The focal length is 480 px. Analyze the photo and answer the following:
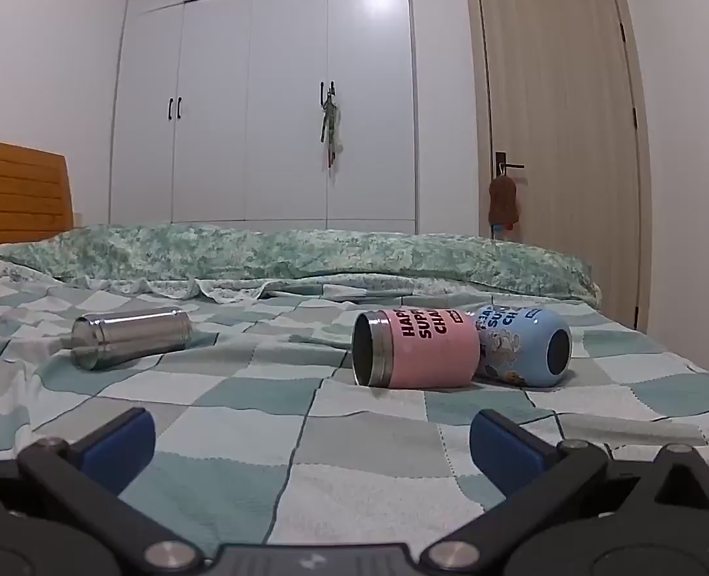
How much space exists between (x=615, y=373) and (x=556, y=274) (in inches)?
28.57

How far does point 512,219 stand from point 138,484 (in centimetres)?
219.4

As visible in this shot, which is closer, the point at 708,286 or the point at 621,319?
the point at 708,286

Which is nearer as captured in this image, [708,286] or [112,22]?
[708,286]

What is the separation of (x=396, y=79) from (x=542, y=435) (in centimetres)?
224.5

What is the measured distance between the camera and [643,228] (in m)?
2.138

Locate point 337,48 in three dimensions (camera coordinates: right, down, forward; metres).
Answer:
(-0.067, -1.230, 2.276)

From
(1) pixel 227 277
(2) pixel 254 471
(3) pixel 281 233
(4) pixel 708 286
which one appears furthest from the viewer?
(4) pixel 708 286

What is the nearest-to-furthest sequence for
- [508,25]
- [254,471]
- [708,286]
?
[254,471], [708,286], [508,25]

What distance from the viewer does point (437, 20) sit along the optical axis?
2.198m

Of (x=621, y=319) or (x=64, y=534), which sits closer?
(x=64, y=534)

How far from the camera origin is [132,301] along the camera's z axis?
39.85 inches

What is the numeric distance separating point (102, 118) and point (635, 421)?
9.391 feet

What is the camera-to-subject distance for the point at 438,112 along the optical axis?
7.348ft

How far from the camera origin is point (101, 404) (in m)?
0.374

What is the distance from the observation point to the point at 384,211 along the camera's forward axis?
7.592 ft

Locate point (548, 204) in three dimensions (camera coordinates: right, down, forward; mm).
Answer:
(949, -407, 2204)

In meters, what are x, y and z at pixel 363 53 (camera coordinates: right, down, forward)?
(0.062, -1.193, 2.262)

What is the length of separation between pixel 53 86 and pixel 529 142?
238.9cm

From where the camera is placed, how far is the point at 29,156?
1779 millimetres

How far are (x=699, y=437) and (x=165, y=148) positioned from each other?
2677 mm

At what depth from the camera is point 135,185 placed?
8.177 ft

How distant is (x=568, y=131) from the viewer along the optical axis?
84.95 inches
